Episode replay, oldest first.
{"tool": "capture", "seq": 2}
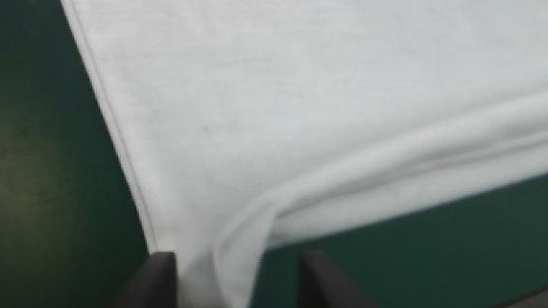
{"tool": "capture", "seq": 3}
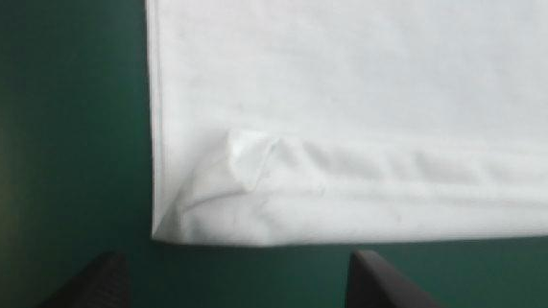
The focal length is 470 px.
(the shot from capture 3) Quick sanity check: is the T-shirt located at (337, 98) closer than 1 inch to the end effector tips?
no
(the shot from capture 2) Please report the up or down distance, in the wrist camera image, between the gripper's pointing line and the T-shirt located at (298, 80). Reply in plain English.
Moving 1.6 inches up aligns it.
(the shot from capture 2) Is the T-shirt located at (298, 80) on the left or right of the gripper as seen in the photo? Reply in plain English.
right
